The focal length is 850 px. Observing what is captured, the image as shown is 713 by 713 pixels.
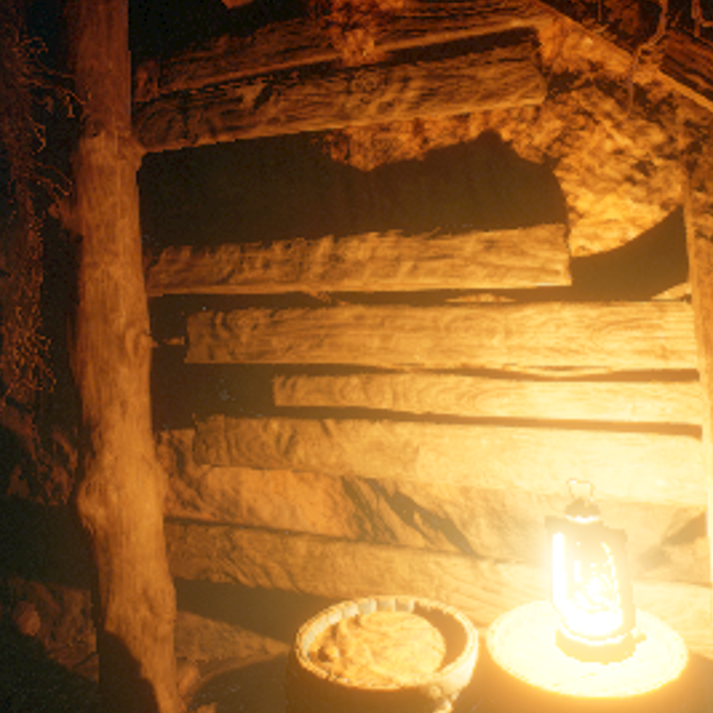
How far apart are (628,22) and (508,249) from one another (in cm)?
102

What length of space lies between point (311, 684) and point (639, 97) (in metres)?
2.25

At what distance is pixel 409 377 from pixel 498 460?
18.4 inches

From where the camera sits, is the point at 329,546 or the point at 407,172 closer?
the point at 407,172

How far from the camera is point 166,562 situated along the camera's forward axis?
428 cm

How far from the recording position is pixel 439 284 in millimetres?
3526

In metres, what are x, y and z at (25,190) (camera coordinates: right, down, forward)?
(-1.45, -0.73, 3.59)

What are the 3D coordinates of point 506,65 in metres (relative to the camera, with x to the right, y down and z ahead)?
(0.58, -1.14, 3.21)

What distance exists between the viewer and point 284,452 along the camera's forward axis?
4.00m

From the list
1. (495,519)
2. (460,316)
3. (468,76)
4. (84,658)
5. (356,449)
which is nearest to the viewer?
(468,76)

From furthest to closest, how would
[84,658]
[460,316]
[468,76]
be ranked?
[84,658] → [460,316] → [468,76]

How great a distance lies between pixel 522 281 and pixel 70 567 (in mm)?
3314

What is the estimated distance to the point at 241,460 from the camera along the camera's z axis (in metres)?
4.11

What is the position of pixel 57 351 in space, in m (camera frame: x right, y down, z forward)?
(-1.50, -0.05, 4.27)

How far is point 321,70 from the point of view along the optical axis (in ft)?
11.9

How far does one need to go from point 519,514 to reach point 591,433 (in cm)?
79

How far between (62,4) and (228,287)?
5.05ft

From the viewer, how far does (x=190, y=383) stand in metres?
4.65

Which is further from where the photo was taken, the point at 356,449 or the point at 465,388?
the point at 356,449

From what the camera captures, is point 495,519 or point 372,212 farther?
point 495,519

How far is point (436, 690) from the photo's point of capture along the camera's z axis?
2.78 m

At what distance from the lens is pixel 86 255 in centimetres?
385

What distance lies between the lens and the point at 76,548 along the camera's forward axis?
5201mm
